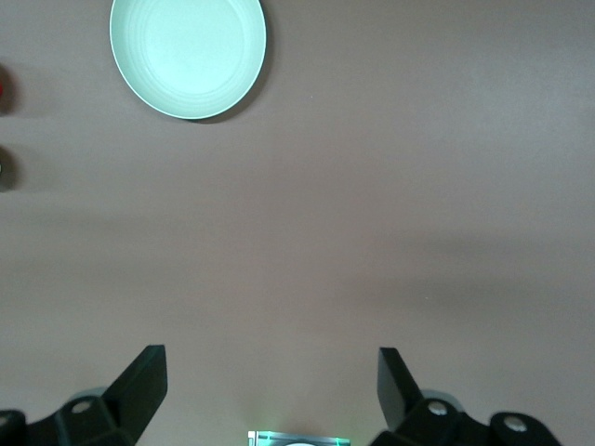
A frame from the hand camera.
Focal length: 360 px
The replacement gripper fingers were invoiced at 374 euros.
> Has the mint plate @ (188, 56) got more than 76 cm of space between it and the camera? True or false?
False.
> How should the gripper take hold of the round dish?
It should grasp the dish gently by its rim and keep it level while lifting.
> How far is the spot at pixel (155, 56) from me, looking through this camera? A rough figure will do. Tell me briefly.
I'd say 54 cm.
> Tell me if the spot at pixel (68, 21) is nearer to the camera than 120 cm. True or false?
True.
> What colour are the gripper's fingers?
Black
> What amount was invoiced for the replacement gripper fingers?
The replacement gripper fingers were invoiced at 374 euros.
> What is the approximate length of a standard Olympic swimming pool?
A standard Olympic swimming pool is 50 metres long.
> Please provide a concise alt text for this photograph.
A robot gripper's two dark fingers reach over a plain surface holding a round dish and a few objects cut off by the frame.
